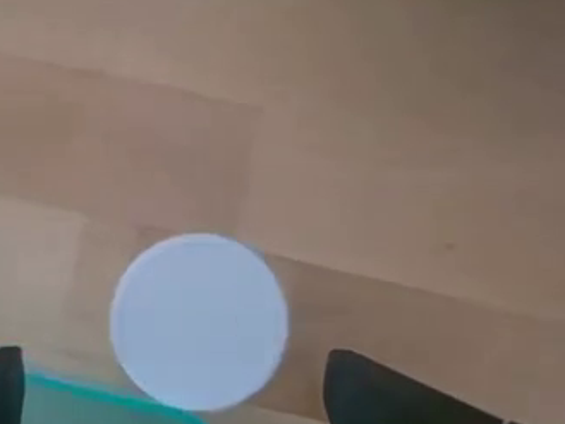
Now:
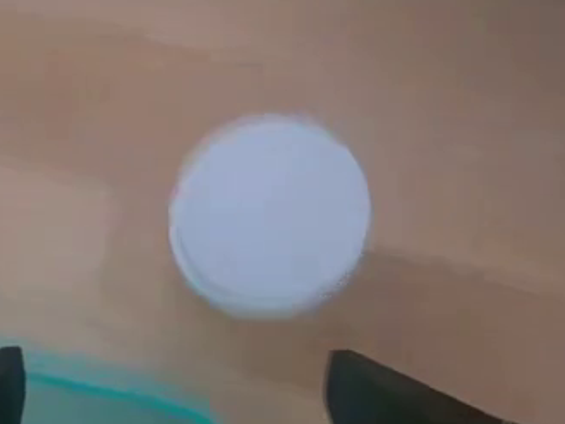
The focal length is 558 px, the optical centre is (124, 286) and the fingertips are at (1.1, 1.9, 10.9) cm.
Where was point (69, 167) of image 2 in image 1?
[43, 197]
